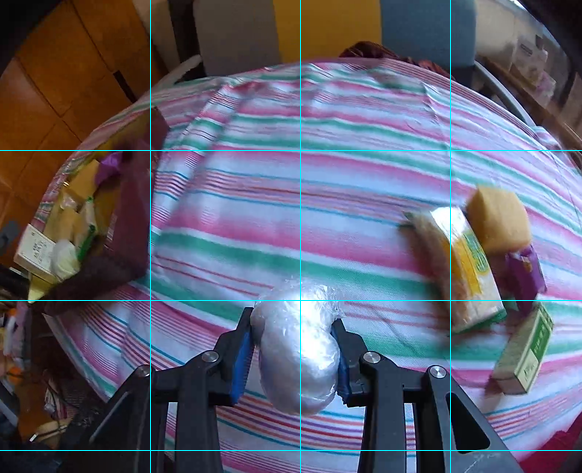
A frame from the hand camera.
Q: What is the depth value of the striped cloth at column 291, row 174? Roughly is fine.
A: 0.21 m
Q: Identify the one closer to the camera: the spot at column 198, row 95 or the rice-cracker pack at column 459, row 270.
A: the rice-cracker pack at column 459, row 270
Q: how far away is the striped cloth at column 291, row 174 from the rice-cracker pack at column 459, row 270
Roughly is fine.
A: 0.17 m
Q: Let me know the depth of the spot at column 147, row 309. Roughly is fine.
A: 0.16 m
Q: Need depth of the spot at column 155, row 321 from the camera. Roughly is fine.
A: 0.16 m
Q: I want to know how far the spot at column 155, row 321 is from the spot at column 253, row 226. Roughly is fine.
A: 0.12 m
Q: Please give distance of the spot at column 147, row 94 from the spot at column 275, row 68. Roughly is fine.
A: 0.52 m
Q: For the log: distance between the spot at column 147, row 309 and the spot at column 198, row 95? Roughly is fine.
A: 0.40 m
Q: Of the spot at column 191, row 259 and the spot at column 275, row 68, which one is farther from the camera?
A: the spot at column 275, row 68
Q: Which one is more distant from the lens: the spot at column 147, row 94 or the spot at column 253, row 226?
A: the spot at column 147, row 94
